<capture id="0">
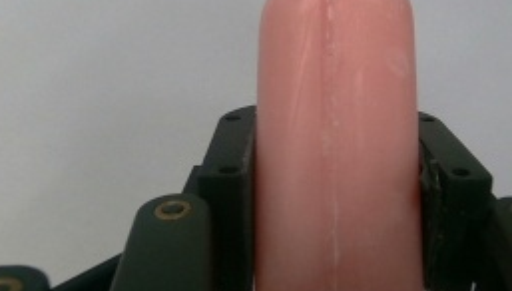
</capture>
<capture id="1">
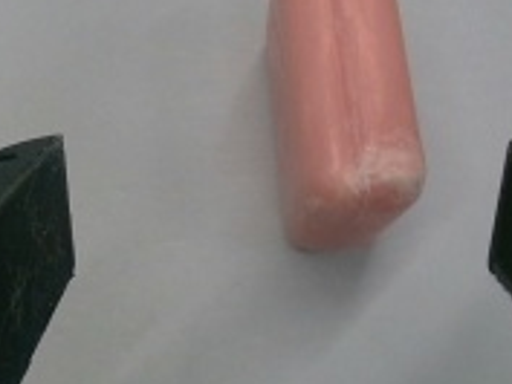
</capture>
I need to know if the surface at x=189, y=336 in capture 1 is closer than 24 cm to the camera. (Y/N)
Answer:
Y.
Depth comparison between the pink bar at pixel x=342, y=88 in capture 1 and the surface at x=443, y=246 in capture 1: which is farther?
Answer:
surface at x=443, y=246 in capture 1
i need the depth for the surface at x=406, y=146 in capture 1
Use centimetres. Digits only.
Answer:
14.2
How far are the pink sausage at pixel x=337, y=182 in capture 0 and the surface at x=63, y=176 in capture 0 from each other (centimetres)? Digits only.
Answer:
13.7
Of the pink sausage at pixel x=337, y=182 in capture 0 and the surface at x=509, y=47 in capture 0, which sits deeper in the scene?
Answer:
surface at x=509, y=47 in capture 0
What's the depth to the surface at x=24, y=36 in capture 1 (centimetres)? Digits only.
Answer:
20.7
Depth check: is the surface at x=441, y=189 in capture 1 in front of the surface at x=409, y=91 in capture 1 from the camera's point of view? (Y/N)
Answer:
N.
